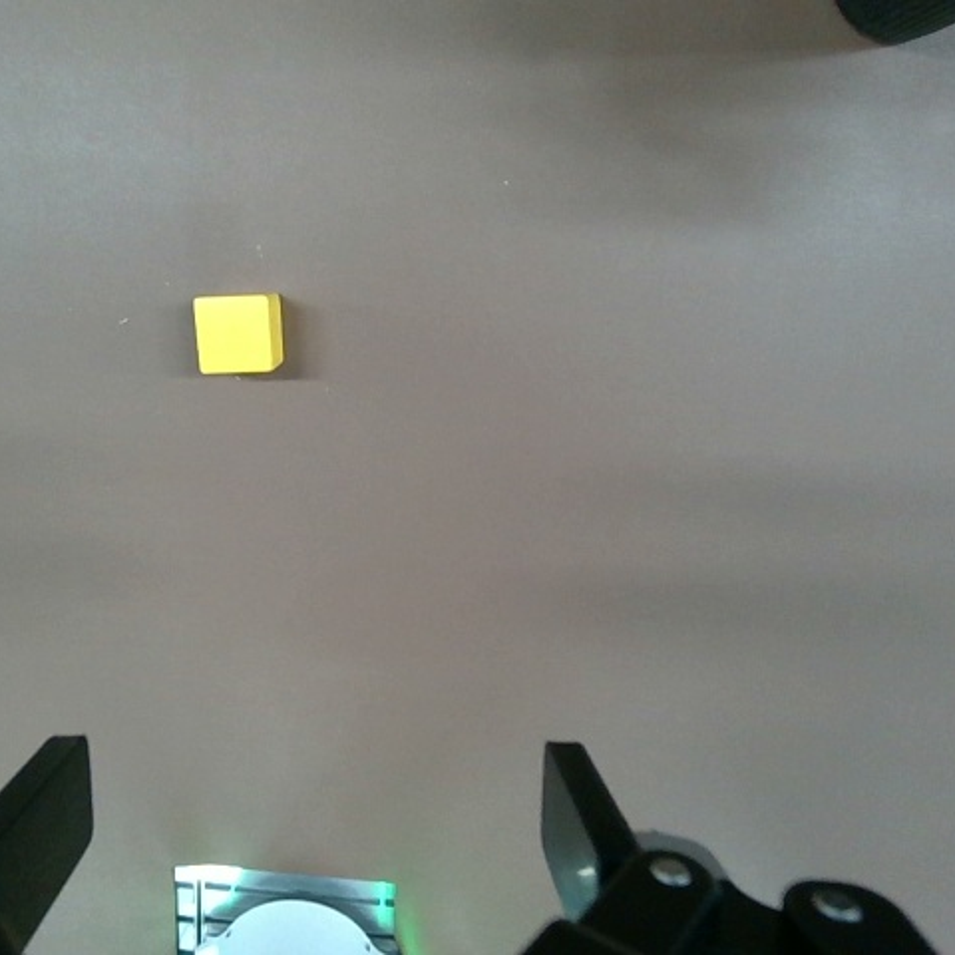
### Looking at the yellow block located at [239, 327], how wide is it?
I'd estimate 0.055 meters.

